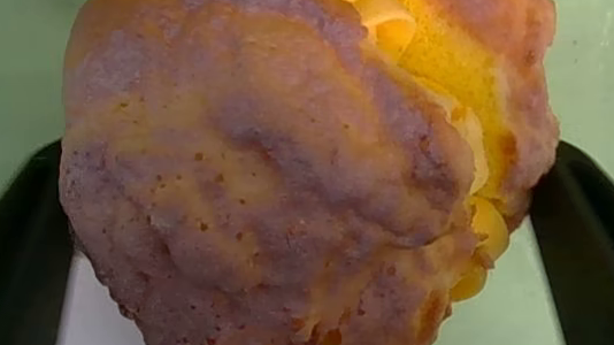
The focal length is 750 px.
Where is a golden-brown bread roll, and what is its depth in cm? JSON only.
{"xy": [309, 139], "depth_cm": 9.0}
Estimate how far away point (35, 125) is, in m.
0.154
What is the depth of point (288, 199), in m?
0.093
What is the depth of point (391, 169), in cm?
9.1
